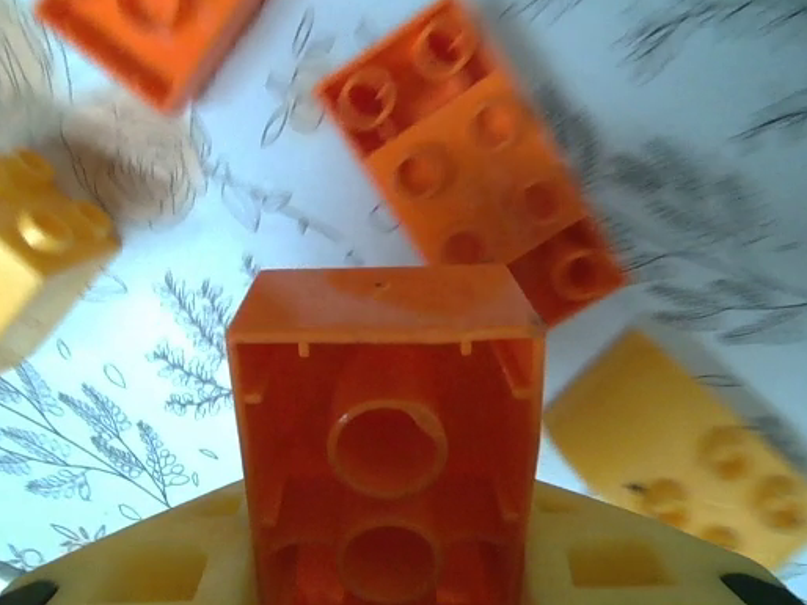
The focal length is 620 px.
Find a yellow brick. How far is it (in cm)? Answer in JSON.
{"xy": [647, 436], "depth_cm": 12.8}
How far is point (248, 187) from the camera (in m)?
0.135
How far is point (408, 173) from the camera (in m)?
0.114
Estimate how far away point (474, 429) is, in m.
0.069
